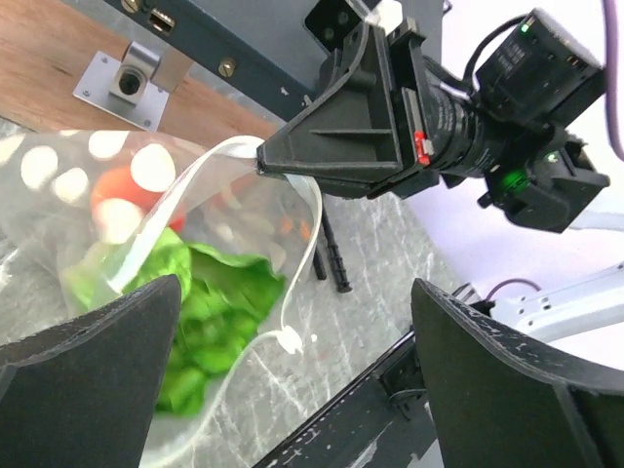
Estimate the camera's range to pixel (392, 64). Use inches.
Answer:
Approx. 10.6 inches.
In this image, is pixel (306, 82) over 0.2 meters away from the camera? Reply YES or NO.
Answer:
YES.
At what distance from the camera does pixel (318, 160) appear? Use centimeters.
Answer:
Approx. 22.9 centimeters.
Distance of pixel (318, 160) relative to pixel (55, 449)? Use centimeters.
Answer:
Approx. 17.9 centimeters.
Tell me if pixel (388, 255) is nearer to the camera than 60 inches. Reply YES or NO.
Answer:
YES.
